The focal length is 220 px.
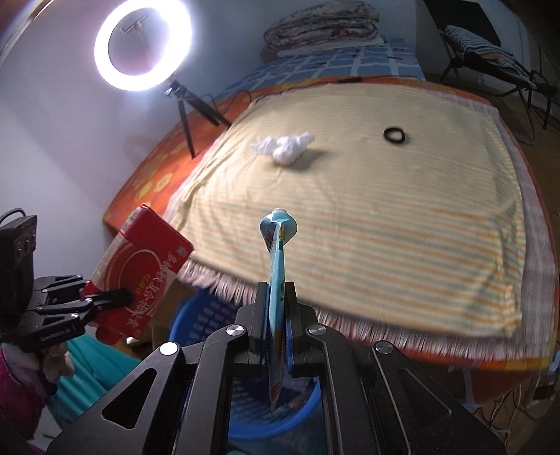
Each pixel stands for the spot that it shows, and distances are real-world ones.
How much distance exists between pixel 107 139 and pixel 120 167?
13.8cm

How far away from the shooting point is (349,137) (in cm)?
30.3

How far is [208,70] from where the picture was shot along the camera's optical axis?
0.881 m

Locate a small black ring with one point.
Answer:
(394, 134)

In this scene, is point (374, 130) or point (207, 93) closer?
point (374, 130)

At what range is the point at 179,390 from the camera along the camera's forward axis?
2.01 inches

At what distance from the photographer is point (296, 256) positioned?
230 mm

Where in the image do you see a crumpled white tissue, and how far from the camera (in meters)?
[285,147], 0.295 meters

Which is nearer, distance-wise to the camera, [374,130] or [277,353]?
[277,353]

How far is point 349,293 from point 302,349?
0.432 feet

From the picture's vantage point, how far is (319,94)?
0.414 m

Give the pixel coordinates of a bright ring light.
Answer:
(142,44)

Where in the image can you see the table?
(525,354)

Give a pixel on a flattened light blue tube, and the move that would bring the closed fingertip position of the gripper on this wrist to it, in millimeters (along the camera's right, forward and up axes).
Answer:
(278, 265), offset (0, -30, 21)

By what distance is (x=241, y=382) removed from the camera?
1.244 feet

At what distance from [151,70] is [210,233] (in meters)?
0.421

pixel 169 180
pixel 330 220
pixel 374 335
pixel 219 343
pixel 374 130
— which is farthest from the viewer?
pixel 169 180

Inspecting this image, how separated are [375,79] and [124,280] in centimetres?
68.2

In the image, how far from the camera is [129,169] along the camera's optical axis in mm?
708

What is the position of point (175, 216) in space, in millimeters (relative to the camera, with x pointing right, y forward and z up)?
(-175, 347, 28)

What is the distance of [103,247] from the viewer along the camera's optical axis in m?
0.658

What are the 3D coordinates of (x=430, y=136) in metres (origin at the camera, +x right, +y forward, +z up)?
(0.242, 0.248, 0.151)
